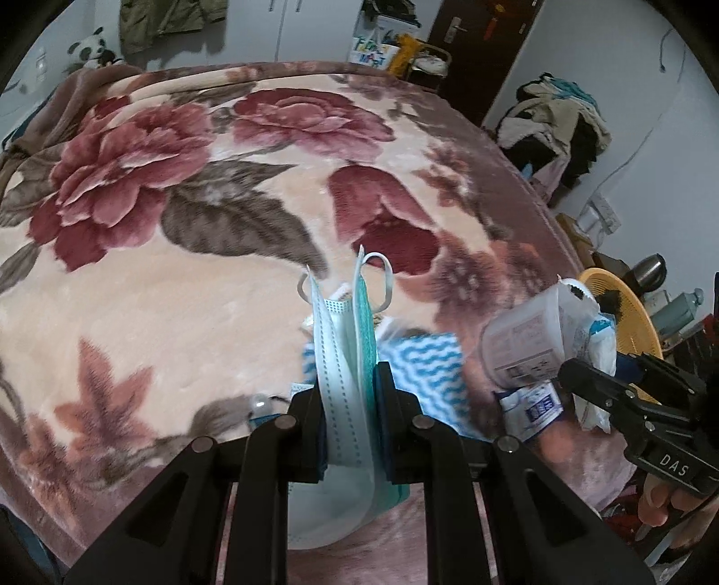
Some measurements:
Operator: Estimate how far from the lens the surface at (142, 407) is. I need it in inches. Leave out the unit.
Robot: 8.3
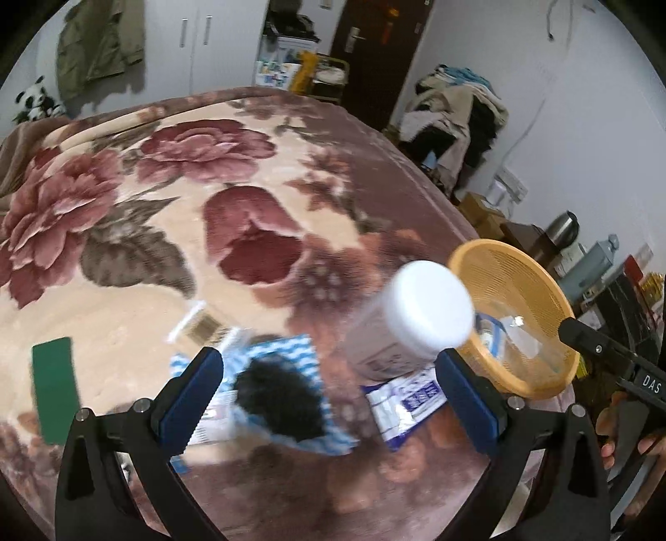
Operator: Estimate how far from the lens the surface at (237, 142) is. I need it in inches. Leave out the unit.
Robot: 23.6
